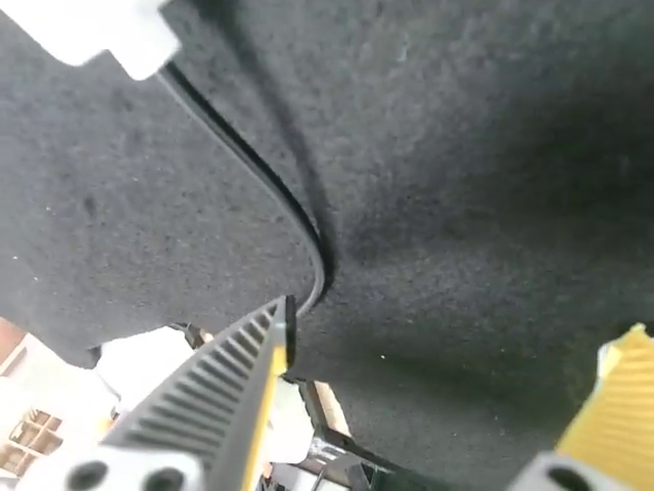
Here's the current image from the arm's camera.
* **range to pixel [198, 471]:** 7.2 centimetres
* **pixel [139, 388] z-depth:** 22.1 centimetres
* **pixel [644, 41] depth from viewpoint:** 7.2 centimetres
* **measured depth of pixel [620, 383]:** 8.8 centimetres
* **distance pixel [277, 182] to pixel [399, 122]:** 3.3 centimetres
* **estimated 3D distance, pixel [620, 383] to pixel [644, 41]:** 6.1 centimetres
